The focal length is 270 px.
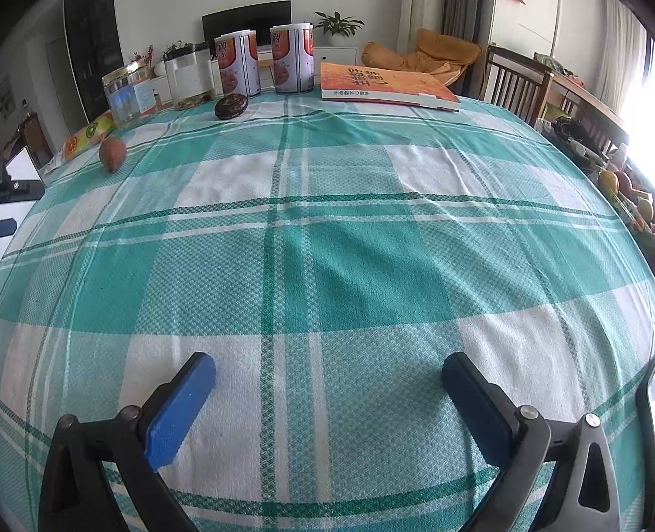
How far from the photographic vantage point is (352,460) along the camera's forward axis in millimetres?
84

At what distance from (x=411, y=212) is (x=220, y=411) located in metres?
0.158

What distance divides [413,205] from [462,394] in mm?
127

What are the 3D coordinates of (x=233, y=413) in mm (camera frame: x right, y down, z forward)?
(-39, 61, 95)

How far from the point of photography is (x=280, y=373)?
0.352 feet

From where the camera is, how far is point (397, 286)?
134 millimetres

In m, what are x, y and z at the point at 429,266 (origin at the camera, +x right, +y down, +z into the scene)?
(0.056, 0.000, 0.142)

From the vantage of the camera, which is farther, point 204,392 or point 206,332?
point 206,332

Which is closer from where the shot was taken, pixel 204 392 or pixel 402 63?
pixel 204 392

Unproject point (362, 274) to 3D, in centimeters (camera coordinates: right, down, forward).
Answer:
(1.8, 0.4, 13.9)

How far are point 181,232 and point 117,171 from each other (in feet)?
0.634

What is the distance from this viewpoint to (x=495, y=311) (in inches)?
4.87

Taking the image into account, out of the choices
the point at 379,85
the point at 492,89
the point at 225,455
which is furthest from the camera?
the point at 492,89

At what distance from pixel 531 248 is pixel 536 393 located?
0.349ft

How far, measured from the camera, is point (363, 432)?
3.58 inches

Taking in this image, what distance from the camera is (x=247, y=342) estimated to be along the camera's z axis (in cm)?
11.5

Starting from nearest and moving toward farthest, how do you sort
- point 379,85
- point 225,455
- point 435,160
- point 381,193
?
point 225,455, point 381,193, point 435,160, point 379,85

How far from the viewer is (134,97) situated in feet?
1.006

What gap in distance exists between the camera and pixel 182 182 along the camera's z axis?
0.201m

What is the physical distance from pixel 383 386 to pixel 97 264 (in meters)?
0.206

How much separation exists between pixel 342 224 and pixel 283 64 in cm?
32.9

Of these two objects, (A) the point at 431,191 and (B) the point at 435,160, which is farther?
(B) the point at 435,160

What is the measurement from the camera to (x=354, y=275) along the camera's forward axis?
0.139m
